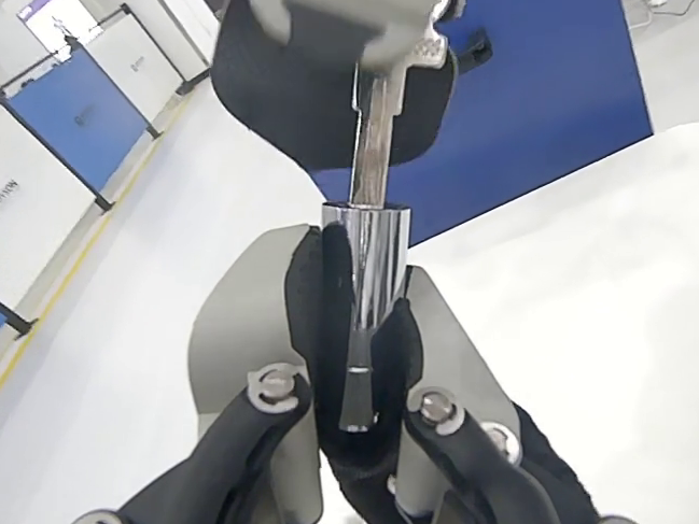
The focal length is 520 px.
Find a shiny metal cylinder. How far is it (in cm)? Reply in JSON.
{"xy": [377, 232], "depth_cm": 11.1}
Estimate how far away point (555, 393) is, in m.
0.411
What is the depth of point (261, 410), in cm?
8.5
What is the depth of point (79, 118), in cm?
436.8
